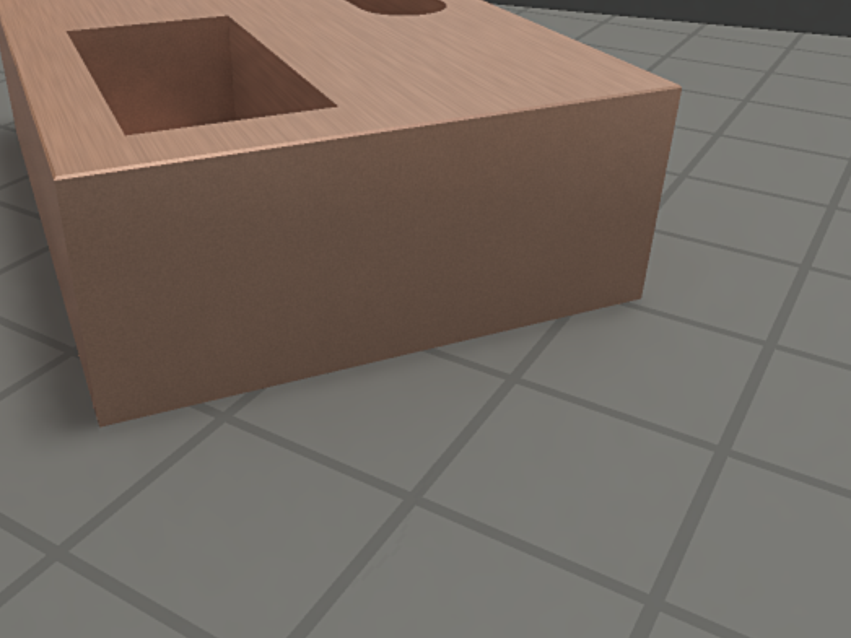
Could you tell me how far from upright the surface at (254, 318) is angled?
~0 deg.
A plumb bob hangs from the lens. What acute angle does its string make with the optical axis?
~58 deg.
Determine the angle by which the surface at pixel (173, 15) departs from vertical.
~88 deg.
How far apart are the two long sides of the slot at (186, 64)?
~4 cm.
